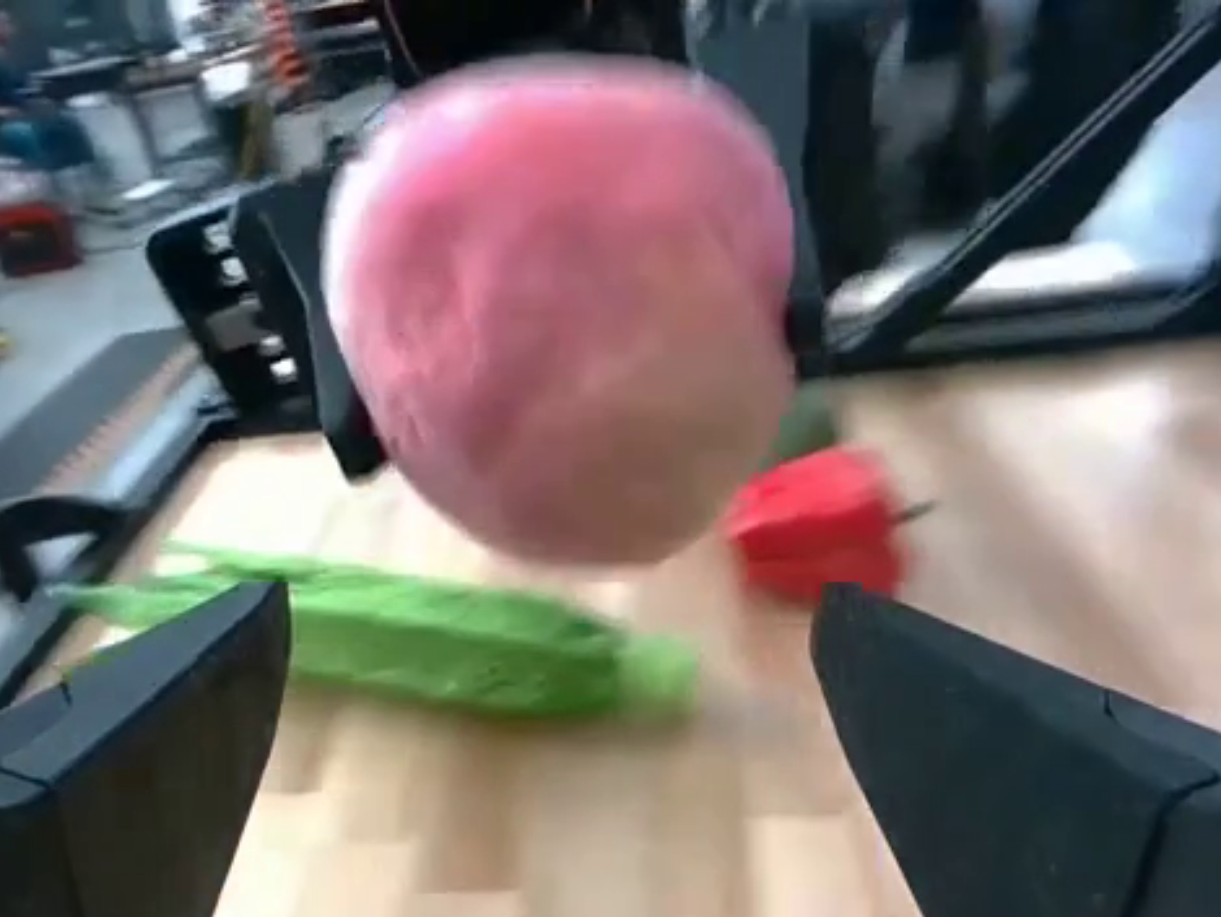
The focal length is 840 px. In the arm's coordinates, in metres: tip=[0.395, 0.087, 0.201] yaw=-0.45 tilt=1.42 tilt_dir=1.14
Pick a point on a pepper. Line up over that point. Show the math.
Pepper: at (809, 518)
Where the gripper would land: below the picture
Offset right in the picture ≈ 0.109 m
Offset up in the picture ≈ 0.235 m
Picture right, in the arm's axes = (cos(yaw), sin(yaw)) = (cos(-0.45), sin(-0.45)) = (0.900, -0.435)
Picture up, in the arm's axes = (-sin(yaw), cos(yaw)) = (0.435, 0.900)
Move = offset right · picture right + offset up · picture up = 0.109 · (0.900, -0.435) + 0.235 · (0.435, 0.900) = (0.200, 0.164) m
Goal = tip + move = (0.395, 0.087) + (0.200, 0.164) = (0.595, 0.251) m
Distance to move = √(0.200² + 0.164²) = 0.259 m
Already lined up (within 0.02 m)? 0.259 ≥ 0.02, so no
